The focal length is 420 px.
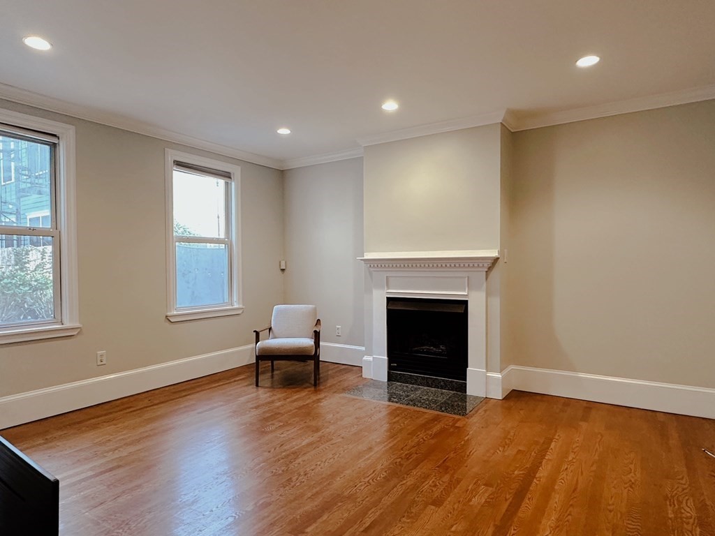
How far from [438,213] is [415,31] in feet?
6.58

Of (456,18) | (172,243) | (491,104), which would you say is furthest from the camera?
(172,243)

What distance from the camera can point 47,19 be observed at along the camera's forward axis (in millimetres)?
2348

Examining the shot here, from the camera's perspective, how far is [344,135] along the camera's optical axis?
458cm

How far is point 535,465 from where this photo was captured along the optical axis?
264 cm

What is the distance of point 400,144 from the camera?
4.48 meters

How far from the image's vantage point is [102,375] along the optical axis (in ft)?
12.8

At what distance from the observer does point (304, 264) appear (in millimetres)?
5703

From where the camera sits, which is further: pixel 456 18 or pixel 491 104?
pixel 491 104

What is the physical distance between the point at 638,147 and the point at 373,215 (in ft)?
8.24

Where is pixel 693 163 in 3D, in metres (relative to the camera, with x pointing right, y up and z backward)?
(2.73, 0.85, -3.45)

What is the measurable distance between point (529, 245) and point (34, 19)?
4.07 meters

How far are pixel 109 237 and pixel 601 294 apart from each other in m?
4.54

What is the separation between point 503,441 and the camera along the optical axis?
9.84 ft

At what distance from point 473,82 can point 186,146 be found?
312 centimetres

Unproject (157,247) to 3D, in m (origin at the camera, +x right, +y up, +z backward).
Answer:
(-2.07, 0.21, -4.38)

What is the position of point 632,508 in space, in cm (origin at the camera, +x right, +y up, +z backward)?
(141, -123, -217)

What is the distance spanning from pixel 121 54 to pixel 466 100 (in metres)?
2.59

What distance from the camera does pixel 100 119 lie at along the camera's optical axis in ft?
12.6

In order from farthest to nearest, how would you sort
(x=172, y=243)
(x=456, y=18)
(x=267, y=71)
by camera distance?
(x=172, y=243), (x=267, y=71), (x=456, y=18)

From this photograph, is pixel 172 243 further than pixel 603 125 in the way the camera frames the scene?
Yes

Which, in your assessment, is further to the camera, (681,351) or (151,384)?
(151,384)

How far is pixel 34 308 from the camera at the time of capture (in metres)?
3.54
